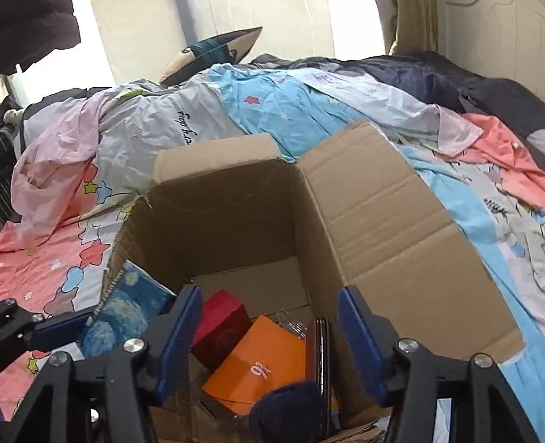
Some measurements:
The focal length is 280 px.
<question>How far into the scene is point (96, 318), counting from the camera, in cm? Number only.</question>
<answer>12.0</answer>
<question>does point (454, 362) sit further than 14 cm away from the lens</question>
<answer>no</answer>
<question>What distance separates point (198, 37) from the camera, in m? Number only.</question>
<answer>1.073</answer>
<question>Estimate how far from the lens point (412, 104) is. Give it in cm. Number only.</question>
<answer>51.7</answer>
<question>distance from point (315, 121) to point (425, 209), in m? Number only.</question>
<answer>0.474</answer>
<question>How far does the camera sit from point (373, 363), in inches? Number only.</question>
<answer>2.9</answer>
